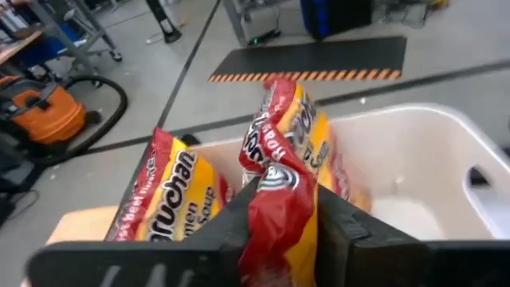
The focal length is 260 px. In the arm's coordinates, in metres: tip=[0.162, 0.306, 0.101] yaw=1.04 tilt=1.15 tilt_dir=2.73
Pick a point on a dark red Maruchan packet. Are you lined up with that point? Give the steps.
Dark red Maruchan packet: at (280, 119)
Spot straight below the gripper: (281, 191)
Gap right in the image ≈ 0.006 m
Gap up in the image ≈ 0.015 m
Image right, in the arm's axes = (cos(yaw), sin(yaw)) = (cos(1.04), sin(1.04)) = (0.506, 0.862)
Image up, in the arm's axes = (-sin(yaw), cos(yaw)) = (-0.862, 0.506)
Move = gap right × image right + gap up × image up = 0.006 × (0.506, 0.862) + 0.015 × (-0.862, 0.506) = (-0.010, 0.013) m
Target = tip + move = (0.162, 0.306) + (-0.010, 0.013) = (0.152, 0.319) m
Distance to move = √((-0.010)² + 0.013²) = 0.016 m
Lined up (within 0.02 m)? 0.016 < 0.02, so yes
